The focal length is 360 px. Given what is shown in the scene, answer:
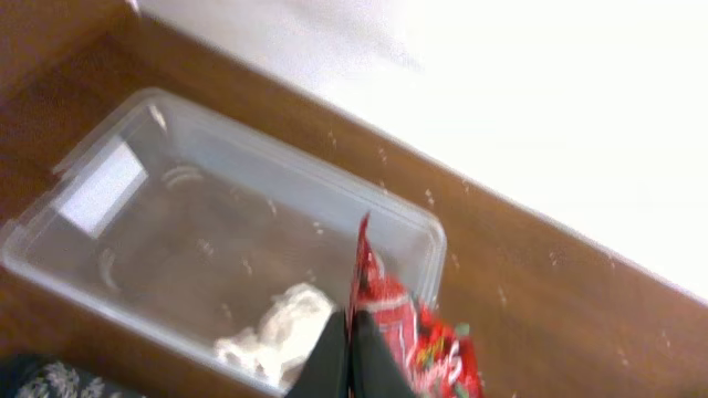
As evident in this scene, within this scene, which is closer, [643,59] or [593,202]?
[643,59]

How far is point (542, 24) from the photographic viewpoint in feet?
1.004

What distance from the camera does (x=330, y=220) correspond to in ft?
1.391

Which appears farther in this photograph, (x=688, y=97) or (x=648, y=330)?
(x=648, y=330)

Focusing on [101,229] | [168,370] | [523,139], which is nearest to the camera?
[168,370]

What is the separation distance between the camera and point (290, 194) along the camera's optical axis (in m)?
0.417

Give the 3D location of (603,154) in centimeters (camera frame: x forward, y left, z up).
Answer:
(37.8, -26.4, 4.8)

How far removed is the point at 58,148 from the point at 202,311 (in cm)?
25.1

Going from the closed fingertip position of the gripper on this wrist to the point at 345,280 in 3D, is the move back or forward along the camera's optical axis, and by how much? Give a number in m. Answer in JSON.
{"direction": "forward", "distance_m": 0.305}

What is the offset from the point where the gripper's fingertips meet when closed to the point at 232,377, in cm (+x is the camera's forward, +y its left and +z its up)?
(24.0, 11.4, -13.3)

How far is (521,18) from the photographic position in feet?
1.015

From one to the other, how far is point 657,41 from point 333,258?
0.349 meters

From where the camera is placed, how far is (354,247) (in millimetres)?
419

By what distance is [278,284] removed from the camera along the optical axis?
382 millimetres

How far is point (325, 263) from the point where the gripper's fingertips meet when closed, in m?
0.312

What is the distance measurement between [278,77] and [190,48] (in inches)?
5.12

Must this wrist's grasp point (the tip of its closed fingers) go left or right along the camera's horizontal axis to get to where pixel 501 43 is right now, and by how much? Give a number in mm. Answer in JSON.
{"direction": "right", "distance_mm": 138}

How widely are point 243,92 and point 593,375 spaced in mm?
556

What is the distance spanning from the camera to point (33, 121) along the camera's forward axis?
406 millimetres

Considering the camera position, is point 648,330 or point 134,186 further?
point 648,330

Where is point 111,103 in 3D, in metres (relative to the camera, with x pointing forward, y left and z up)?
(0.436, 0.299, 0.118)

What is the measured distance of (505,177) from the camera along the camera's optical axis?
0.467 meters

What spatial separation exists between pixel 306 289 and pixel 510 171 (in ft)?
0.952

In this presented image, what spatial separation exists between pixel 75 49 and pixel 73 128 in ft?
0.423

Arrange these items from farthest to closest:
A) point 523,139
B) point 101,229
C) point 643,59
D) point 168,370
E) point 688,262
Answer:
point 688,262 > point 523,139 > point 101,229 > point 168,370 > point 643,59

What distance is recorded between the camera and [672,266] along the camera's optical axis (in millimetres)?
464

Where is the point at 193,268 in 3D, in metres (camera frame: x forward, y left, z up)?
(0.371, 0.168, -0.071)
